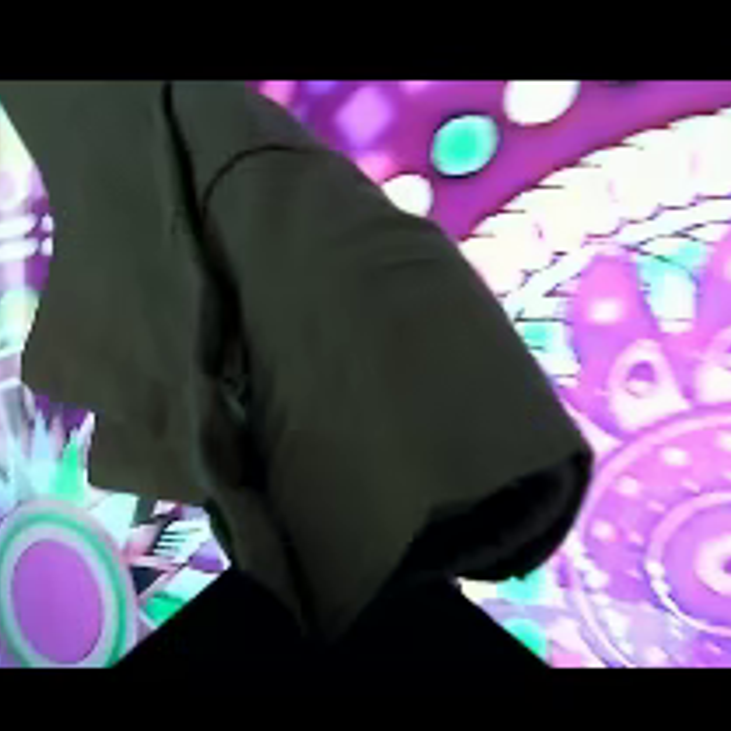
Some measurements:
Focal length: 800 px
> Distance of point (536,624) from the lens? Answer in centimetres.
Approximately 37.0 centimetres.
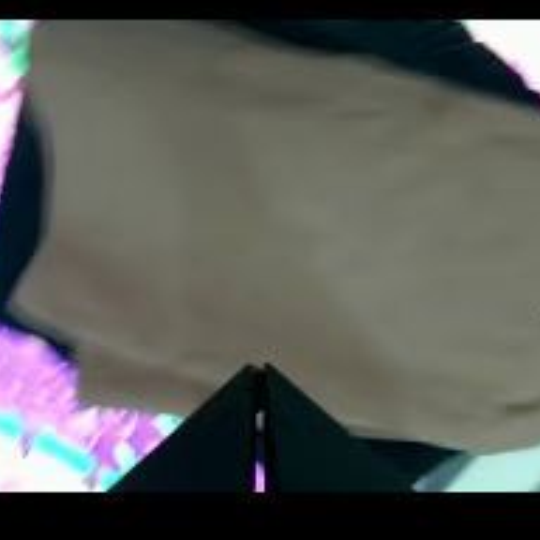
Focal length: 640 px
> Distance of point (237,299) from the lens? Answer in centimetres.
Approximately 45.7 centimetres.
